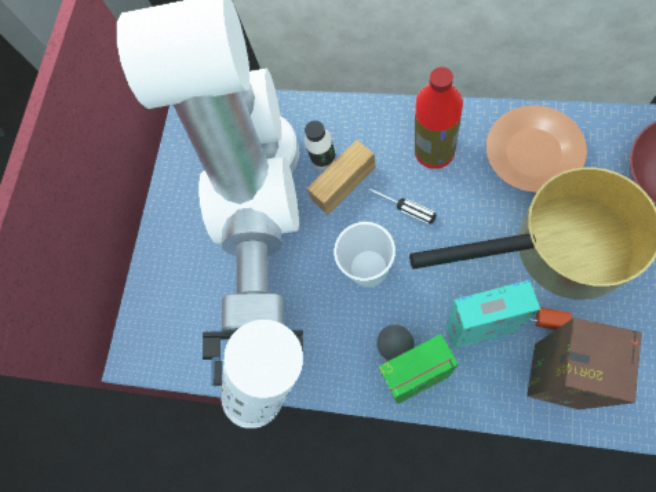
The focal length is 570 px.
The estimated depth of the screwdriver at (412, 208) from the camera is 0.892 m.
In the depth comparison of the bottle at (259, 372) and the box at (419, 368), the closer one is the bottle.
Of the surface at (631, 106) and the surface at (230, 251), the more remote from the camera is the surface at (631, 106).
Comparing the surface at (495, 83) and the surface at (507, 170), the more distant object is the surface at (495, 83).
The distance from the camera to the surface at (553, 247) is 0.861 m.
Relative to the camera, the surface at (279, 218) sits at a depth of 0.762 m.
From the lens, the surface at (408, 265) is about 0.886 m away.
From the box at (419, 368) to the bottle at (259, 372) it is 0.203 m.
